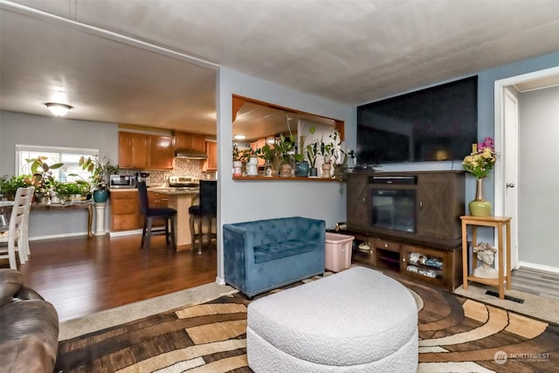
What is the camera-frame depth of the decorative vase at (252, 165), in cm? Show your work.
Opposite edges: (252, 157), (251, 175)
Physical size across the line of sight ~ 23.4 cm
Apparent size = sqrt((252 - 251)**2 + (175 - 157)**2) = 18 px
Focal length ~ 270 px
Distance from the camera = focal length * physical size / apparent size = 270 * 23.4 / 18 = 351.0 cm
